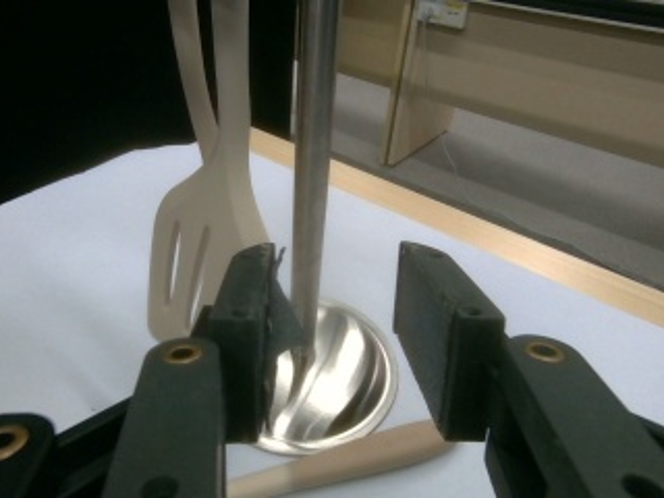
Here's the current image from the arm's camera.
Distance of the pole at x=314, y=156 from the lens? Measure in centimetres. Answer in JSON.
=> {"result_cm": 22.7}
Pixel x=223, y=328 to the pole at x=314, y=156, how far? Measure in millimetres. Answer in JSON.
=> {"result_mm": 165}
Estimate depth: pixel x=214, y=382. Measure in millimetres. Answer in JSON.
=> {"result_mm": 62}
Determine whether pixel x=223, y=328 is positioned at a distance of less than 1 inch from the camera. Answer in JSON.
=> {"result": false}
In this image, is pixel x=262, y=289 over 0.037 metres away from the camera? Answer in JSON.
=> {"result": true}
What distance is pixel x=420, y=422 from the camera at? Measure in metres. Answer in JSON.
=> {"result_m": 0.295}
